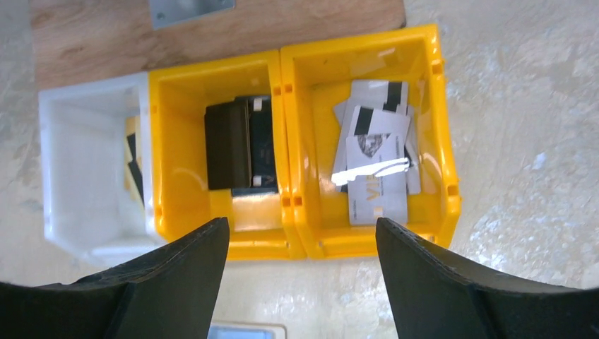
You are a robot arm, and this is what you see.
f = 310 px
left/right distance from the fingertips to the white bin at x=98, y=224
Measure in centimeters. Digits only. Count right as positive.
Answer:
-22.0
